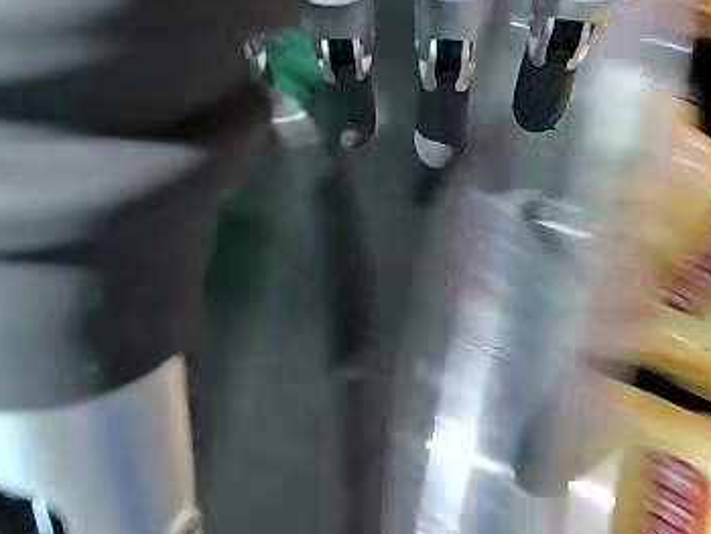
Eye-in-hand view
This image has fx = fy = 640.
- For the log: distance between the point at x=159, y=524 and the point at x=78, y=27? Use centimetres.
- Estimated: 5.6 centimetres.
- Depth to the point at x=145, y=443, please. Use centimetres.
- About 7.1 centimetres from the camera.
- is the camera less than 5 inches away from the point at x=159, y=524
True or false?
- True
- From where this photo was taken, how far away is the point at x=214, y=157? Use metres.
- Roughly 0.062 metres.
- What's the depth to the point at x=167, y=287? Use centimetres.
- The camera is 6.6 centimetres from the point at x=167, y=287.
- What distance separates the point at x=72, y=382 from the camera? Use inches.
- The point at x=72, y=382 sits about 2.5 inches away.
